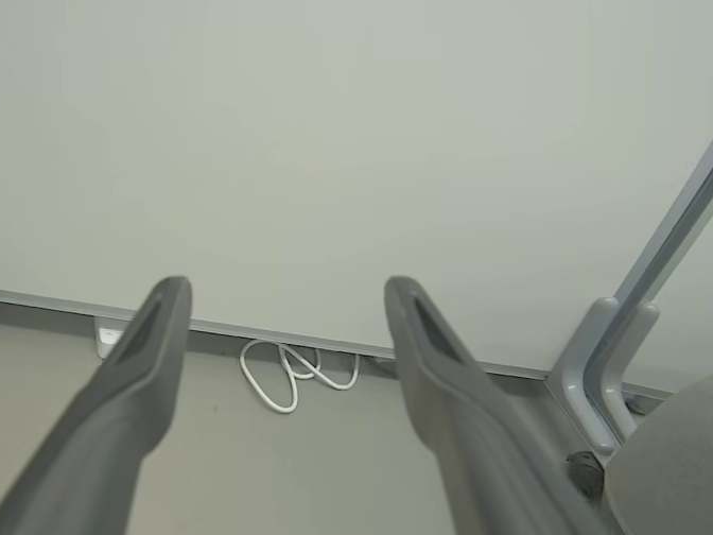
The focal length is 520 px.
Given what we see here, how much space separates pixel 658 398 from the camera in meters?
1.01

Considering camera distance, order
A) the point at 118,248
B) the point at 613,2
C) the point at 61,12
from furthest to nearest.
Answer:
the point at 118,248, the point at 613,2, the point at 61,12

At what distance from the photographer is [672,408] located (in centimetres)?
62.7

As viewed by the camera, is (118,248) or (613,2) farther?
(118,248)

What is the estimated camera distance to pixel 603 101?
67.6cm

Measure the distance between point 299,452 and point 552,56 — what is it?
0.60m

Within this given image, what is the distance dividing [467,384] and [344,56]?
0.58 metres

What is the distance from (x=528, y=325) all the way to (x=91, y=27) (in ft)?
2.45

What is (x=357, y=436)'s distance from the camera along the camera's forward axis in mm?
782

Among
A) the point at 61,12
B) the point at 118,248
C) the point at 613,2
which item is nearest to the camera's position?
the point at 61,12

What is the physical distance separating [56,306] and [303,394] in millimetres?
396

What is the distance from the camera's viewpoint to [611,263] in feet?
2.69

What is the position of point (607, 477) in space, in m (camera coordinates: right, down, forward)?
(0.312, 0.262, 0.681)

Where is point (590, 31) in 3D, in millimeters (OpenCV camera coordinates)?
(274, -278, 626)

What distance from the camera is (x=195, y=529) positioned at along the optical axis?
0.59 metres

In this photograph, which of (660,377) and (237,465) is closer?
(237,465)

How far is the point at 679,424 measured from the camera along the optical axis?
23.72 inches

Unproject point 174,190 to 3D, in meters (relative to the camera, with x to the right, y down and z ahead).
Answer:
(-0.236, -0.100, 0.653)

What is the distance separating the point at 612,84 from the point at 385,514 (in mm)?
616

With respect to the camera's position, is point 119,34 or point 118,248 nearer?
point 119,34

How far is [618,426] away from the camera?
88.0 cm

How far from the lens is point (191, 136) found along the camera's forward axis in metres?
0.62

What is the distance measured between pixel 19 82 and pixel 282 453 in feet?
1.88
